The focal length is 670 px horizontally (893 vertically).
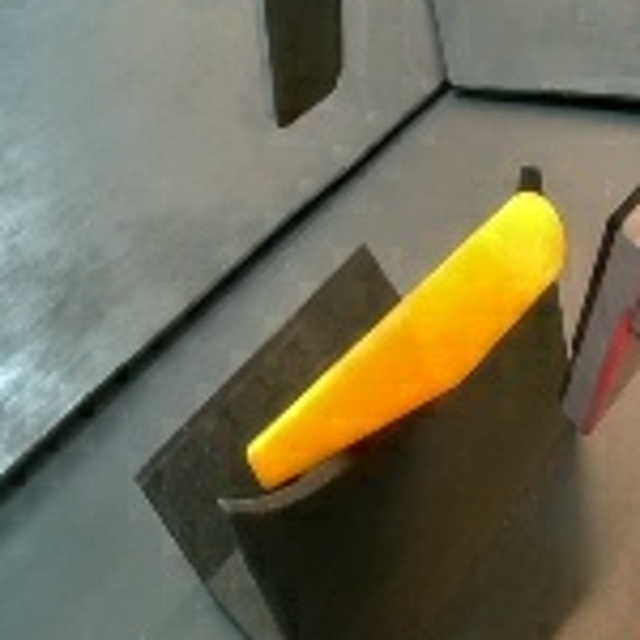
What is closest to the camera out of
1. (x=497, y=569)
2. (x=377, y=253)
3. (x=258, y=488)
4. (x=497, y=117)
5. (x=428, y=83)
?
(x=497, y=569)

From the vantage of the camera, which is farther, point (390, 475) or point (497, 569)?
point (497, 569)

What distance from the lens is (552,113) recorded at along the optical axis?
0.395 metres

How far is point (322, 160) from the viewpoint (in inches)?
17.14

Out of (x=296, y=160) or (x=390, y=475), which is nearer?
(x=390, y=475)

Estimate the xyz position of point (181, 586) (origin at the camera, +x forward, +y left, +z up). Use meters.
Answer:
(0.257, 0.052, -0.076)

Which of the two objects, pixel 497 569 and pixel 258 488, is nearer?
pixel 497 569

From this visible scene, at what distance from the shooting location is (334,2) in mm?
165

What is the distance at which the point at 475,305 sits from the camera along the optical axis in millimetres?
122

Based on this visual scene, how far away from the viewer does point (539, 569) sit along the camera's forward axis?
0.651 feet

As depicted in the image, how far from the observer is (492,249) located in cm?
12.7

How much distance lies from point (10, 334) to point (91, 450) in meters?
0.066

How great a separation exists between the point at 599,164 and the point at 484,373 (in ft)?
0.608

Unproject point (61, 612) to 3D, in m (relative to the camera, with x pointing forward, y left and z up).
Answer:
(0.274, 0.102, -0.088)

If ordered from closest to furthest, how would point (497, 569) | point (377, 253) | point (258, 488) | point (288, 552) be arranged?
point (288, 552), point (497, 569), point (258, 488), point (377, 253)

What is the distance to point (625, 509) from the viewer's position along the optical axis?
0.199 m

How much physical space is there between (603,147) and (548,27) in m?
0.088

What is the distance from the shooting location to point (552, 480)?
0.219m

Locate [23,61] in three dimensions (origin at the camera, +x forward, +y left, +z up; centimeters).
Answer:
(41.5, 17.3, 11.4)

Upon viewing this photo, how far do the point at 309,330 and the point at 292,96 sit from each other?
11.6 centimetres

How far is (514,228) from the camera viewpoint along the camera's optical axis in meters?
0.130

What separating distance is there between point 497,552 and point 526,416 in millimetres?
35

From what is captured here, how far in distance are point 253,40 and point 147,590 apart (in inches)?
11.35
